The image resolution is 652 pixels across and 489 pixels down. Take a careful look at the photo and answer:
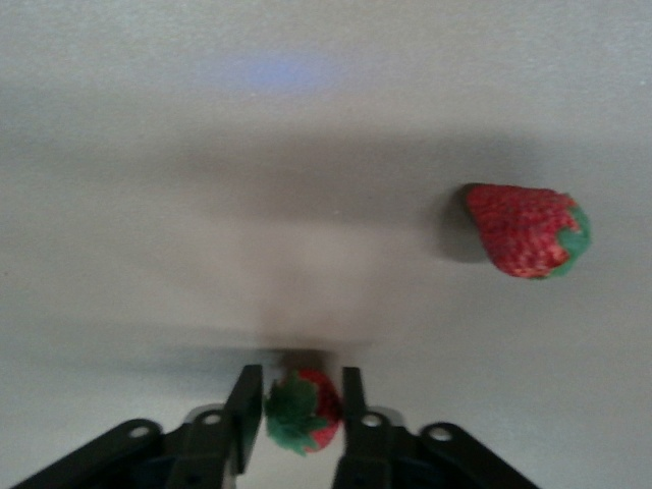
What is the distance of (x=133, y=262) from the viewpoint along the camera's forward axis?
0.15 metres

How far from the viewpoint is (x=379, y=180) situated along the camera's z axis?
0.14 meters

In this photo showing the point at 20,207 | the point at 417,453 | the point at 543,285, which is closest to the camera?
the point at 417,453

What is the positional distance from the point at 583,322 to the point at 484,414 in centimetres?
6.1

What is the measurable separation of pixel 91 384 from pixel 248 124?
12.9 centimetres

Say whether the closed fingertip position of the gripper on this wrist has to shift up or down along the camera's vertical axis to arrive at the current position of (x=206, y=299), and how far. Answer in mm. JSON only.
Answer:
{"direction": "up", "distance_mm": 39}

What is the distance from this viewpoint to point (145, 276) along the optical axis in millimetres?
149

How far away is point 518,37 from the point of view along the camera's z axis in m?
0.12

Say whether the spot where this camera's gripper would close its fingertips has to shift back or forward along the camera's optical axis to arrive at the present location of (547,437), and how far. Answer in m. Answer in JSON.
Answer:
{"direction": "forward", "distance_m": 0.029}

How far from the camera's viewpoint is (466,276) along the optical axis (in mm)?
156

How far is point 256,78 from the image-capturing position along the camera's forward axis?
0.410 feet

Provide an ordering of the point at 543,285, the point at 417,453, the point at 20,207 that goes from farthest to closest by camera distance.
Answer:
the point at 543,285 > the point at 20,207 > the point at 417,453

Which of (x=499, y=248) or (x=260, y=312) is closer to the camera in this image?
(x=499, y=248)

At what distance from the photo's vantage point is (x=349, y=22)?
4.73 inches

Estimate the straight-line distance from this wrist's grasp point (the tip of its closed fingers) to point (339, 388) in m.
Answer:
0.02

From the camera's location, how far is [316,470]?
0.19 meters

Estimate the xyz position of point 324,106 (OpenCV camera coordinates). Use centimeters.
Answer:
(-0.1, -4.6, 12.9)

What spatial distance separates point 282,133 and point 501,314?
0.11 metres

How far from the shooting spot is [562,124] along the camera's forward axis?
13.5 centimetres

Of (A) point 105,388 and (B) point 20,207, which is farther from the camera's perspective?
(A) point 105,388

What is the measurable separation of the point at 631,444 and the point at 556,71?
0.618 feet

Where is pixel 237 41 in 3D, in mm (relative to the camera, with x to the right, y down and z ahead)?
(-28, -63, 120)

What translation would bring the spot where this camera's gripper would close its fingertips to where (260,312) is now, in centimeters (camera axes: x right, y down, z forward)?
(-1.6, -3.3, -0.7)

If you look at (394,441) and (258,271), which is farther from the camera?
(258,271)

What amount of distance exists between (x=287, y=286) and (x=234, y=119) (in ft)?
0.21

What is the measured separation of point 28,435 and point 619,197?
0.27 meters

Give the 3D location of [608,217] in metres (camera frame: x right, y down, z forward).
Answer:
(0.107, -0.011, 0.149)
